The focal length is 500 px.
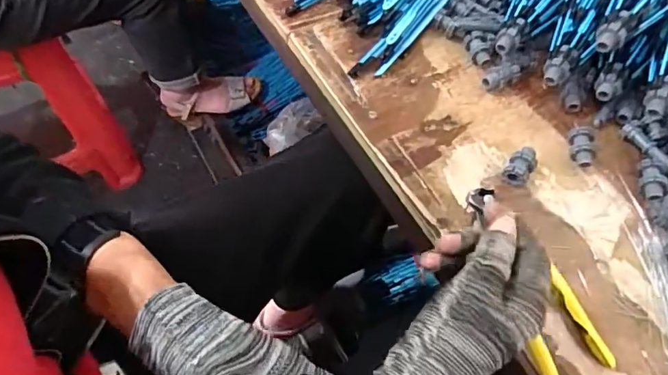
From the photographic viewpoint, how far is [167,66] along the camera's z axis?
39.67 inches

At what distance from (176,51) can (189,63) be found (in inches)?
1.72

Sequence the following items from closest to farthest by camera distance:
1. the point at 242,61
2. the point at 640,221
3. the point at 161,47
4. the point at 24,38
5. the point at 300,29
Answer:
the point at 640,221 < the point at 300,29 < the point at 24,38 < the point at 161,47 < the point at 242,61

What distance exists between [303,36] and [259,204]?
18.4 cm

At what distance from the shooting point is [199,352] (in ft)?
0.936

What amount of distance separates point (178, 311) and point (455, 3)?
44.5 cm

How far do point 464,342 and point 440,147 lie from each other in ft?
0.766

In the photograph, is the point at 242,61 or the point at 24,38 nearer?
the point at 24,38

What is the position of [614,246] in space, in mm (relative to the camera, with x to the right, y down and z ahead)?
(246, 51, 440)

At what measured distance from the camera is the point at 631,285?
42.2 centimetres

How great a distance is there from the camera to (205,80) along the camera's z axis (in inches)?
47.02

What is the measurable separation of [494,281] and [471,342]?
0.124 feet

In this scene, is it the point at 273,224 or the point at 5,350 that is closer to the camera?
the point at 5,350

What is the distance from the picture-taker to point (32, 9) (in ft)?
2.517

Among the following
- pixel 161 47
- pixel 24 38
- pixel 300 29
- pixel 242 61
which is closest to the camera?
pixel 300 29

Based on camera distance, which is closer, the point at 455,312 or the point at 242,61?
the point at 455,312

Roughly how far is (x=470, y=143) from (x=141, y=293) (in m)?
0.323

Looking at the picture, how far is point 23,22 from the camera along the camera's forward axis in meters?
0.784

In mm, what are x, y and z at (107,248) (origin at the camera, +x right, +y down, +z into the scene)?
(-149, 40, 330)

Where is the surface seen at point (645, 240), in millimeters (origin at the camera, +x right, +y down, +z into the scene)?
(276, 46, 444)

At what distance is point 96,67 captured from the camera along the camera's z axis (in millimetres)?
1471

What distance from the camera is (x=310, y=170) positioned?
0.546 meters

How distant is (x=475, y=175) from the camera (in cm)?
46.7
